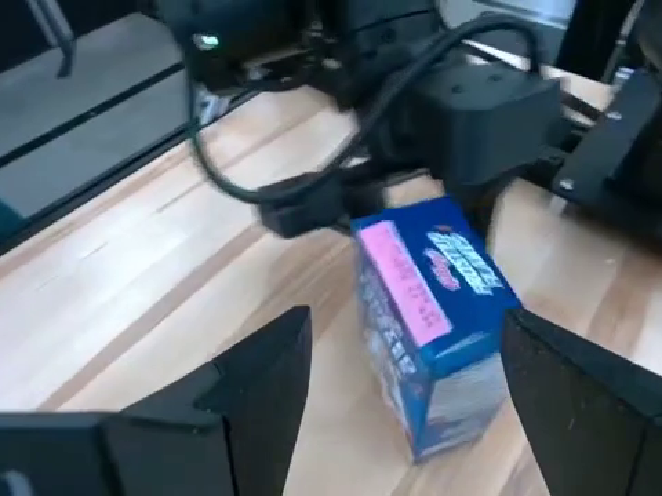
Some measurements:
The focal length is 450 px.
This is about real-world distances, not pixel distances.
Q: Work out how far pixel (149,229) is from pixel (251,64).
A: 178mm.
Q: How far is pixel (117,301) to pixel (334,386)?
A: 160mm.
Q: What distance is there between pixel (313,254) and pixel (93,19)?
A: 2507mm.
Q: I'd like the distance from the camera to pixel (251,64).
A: 225mm.
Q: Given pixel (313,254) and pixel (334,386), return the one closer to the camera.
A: Pixel (334,386).
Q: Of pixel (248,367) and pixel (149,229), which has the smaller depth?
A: Pixel (248,367).
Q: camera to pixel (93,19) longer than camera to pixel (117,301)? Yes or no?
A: Yes.
